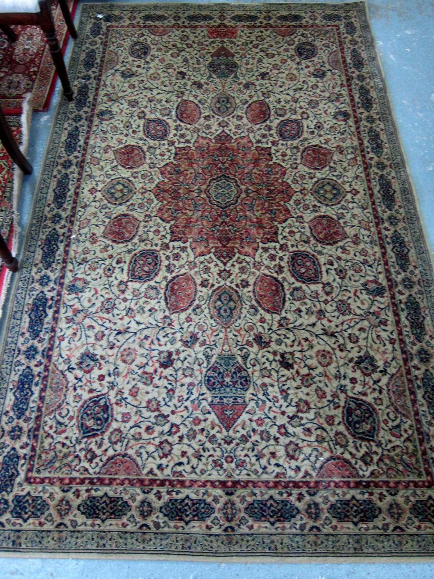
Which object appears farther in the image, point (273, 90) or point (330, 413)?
point (273, 90)

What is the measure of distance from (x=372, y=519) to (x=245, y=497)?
0.36 metres

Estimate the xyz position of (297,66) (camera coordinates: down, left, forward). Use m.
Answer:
(-1.08, -0.39, 2.09)

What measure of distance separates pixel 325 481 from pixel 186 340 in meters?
0.60

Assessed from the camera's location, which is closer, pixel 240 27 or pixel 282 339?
pixel 282 339

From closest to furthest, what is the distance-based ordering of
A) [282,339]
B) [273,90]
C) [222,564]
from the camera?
[222,564], [282,339], [273,90]

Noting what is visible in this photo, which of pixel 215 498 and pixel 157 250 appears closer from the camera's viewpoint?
pixel 215 498

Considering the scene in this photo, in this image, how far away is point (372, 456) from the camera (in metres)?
1.29

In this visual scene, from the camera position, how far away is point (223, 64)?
210 cm

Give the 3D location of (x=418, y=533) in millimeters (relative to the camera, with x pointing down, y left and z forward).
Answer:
(672, -556, 1193)

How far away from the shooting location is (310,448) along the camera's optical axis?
1295 millimetres

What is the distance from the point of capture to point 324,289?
155 cm

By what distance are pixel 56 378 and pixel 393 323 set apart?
1.14 metres

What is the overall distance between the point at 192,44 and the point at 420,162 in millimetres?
1242

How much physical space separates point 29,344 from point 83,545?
0.63 metres

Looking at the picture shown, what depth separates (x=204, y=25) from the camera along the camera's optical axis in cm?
222

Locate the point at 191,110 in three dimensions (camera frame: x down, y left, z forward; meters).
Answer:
(-0.81, 0.12, 1.96)

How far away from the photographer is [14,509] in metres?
1.21

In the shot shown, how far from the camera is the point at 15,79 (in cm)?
200

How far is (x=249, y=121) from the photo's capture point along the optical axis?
1.93 metres

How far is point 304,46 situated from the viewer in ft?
7.09

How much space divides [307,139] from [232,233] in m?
0.59

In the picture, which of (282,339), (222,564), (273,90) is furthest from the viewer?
(273,90)
